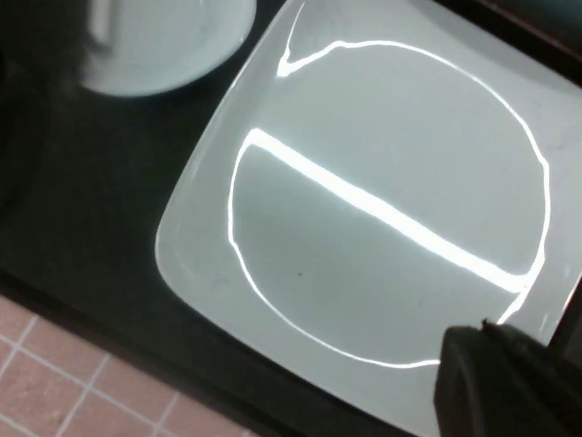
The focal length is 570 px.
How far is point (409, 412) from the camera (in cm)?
35.0
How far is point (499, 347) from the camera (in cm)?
9.8
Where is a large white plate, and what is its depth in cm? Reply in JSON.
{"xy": [399, 189], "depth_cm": 36.2}
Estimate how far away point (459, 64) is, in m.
0.37
